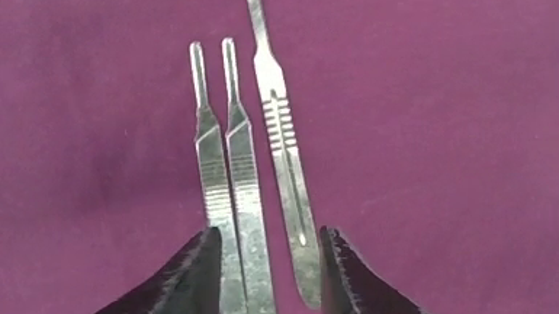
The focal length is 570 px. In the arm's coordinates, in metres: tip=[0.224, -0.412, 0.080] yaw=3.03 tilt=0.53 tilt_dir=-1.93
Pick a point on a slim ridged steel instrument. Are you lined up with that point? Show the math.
Slim ridged steel instrument: at (272, 87)
Going straight down, the gripper lands at: (252, 151)
Gap right in the image ≈ 0.007 m
Gap up in the image ≈ 0.024 m
Image right, in the arm's axes = (cos(yaw), sin(yaw)) = (cos(3.03), sin(3.03)) = (-0.994, 0.111)
Image up, in the arm's axes = (-sin(yaw), cos(yaw)) = (-0.111, -0.994)
Move = gap right × image right + gap up × image up = 0.007 × (-0.994, 0.111) + 0.024 × (-0.111, -0.994) = (-0.010, -0.023) m
Goal = tip + move = (0.224, -0.412) + (-0.010, -0.023) = (0.214, -0.435) m
Length of the move = √((-0.010)² + (-0.023)²) = 0.025 m
Lined up (within 0.02 m)? 0.025 ≥ 0.02, so no
